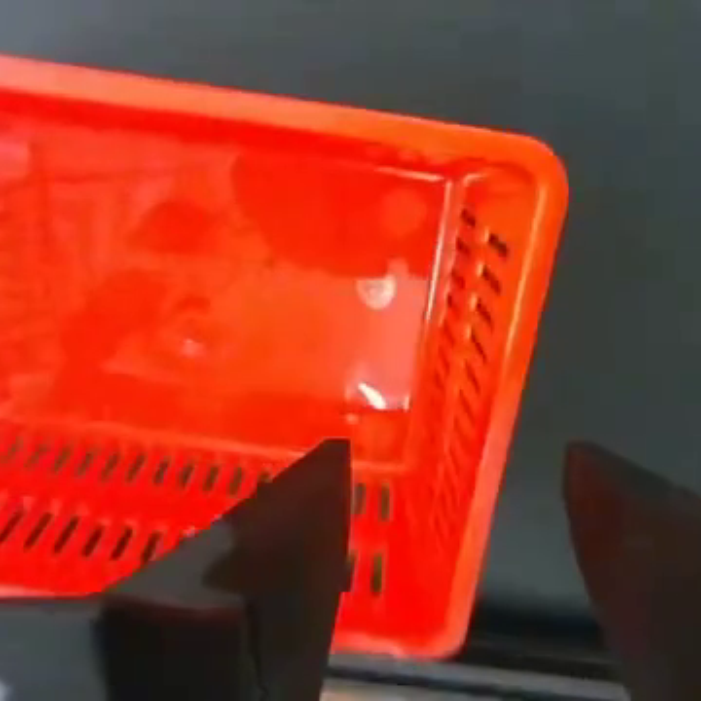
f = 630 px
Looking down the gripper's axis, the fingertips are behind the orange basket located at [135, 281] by 0.067 m.
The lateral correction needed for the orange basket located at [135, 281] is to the left.
